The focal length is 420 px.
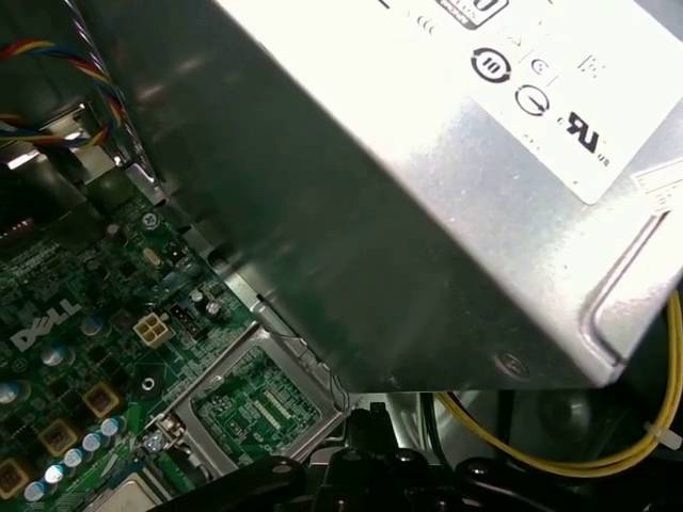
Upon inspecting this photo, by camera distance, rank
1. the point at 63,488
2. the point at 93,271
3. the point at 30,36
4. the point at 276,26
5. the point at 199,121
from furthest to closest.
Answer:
the point at 93,271, the point at 63,488, the point at 30,36, the point at 199,121, the point at 276,26

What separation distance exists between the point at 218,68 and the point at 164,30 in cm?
1.7

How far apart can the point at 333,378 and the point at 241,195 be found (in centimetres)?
10.6

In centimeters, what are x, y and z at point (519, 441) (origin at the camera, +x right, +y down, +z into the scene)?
(8.6, 8.7, 20.3)

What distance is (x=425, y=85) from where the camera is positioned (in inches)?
2.40

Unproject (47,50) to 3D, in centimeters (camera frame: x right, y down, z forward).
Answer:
(-8.2, -5.9, 11.7)

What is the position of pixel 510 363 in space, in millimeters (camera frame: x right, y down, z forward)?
(26, 16, 65)

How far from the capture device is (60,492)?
0.153 m

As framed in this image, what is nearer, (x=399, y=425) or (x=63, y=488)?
(x=63, y=488)

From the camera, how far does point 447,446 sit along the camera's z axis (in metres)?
0.195

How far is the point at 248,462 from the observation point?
169 millimetres

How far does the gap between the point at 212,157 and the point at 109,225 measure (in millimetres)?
95

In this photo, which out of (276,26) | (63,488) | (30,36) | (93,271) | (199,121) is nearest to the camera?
(276,26)

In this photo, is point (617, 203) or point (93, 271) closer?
point (617, 203)

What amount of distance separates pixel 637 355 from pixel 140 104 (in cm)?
22.0

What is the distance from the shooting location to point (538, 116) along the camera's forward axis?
6.3 cm

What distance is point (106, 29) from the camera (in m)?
0.104

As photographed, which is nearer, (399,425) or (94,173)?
(94,173)

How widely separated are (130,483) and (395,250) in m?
0.146

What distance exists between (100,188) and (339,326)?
118mm

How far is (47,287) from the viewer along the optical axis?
0.572 ft

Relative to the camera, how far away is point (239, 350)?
0.182 meters

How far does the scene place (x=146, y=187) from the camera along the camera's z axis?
203 millimetres
